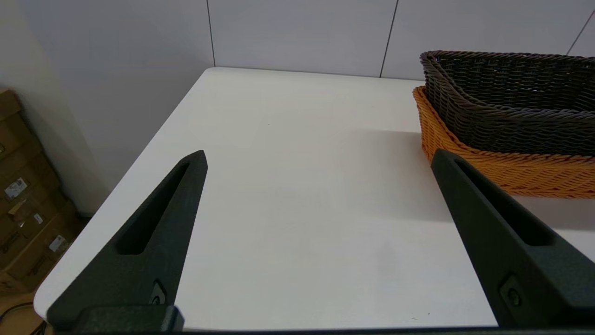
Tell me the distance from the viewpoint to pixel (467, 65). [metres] ~0.459 m.
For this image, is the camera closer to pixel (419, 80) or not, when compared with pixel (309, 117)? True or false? False.
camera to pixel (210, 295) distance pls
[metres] ~0.282 m.
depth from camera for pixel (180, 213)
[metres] ~0.091 m.
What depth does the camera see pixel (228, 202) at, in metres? ~0.376 m.
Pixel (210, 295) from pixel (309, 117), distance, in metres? ~0.361 m.
